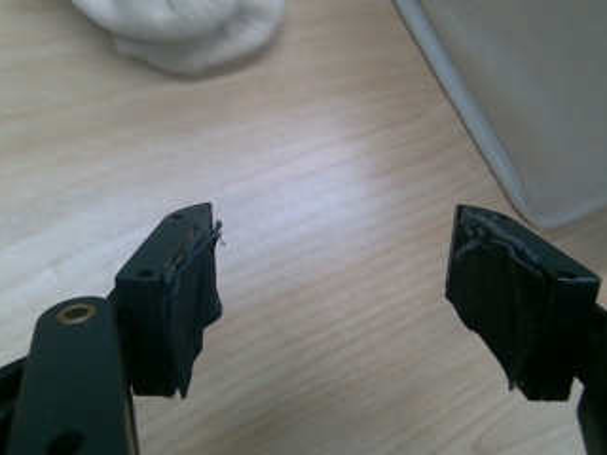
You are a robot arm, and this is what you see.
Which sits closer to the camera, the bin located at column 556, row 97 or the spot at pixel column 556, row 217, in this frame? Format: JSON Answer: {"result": "bin located at column 556, row 97"}
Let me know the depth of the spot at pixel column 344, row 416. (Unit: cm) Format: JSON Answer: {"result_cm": 14.3}
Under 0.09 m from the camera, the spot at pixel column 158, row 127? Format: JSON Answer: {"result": false}
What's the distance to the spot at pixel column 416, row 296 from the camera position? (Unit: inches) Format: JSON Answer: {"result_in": 6.3}
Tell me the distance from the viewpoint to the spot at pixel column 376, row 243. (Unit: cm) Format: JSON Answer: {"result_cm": 16.3}
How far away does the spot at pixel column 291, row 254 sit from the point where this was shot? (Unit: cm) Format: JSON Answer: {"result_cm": 15.4}
